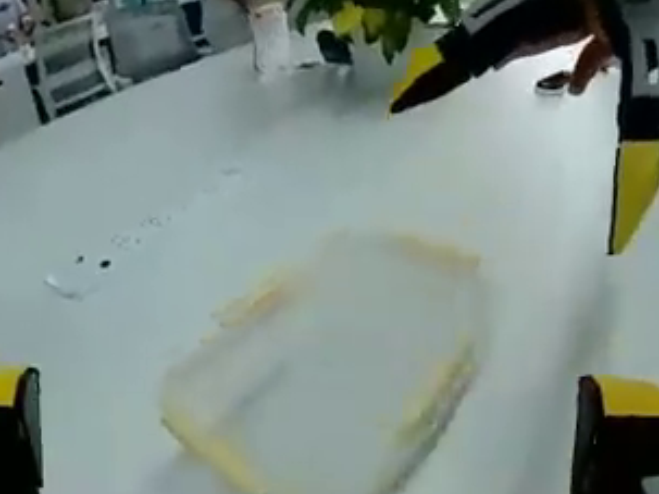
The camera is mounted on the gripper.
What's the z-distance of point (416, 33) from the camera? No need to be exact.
69 cm
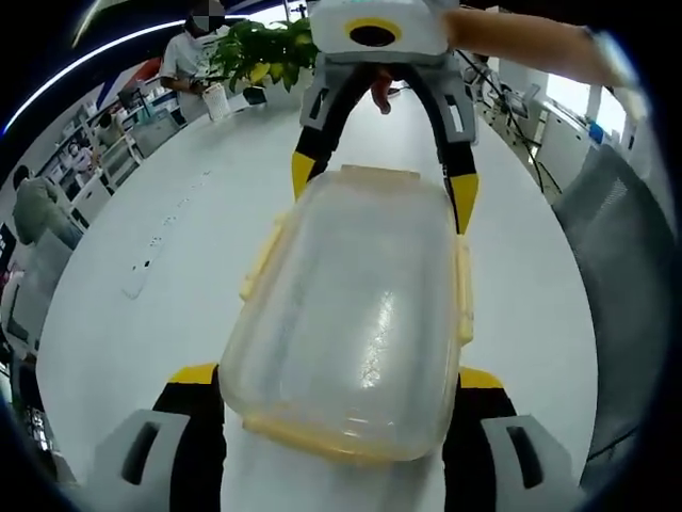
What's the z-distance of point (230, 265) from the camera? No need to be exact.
22 cm
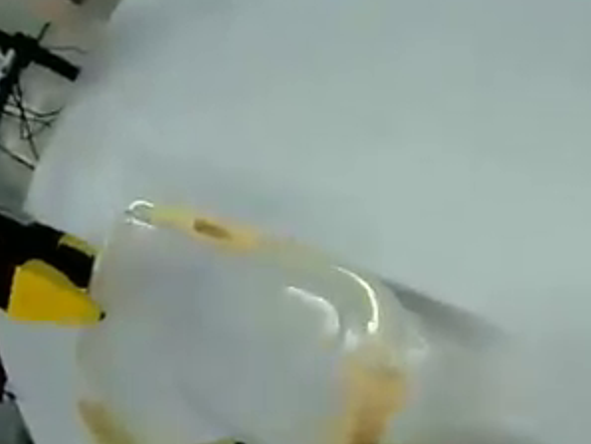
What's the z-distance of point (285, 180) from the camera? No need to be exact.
26 cm
